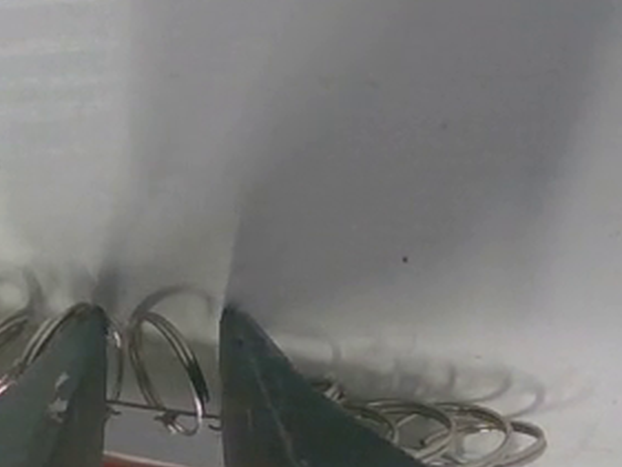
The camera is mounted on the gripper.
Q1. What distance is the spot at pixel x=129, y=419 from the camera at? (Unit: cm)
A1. It's about 18.1 centimeters away.

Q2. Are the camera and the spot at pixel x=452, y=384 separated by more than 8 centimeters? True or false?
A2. True.

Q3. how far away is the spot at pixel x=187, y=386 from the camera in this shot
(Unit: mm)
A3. It's roughly 166 millimeters from the lens.

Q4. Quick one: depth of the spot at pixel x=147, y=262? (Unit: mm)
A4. Depth: 135 millimeters.

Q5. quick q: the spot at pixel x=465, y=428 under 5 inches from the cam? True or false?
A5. False.

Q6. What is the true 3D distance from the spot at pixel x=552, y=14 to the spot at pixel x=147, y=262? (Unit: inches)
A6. That's roughly 2.8 inches.

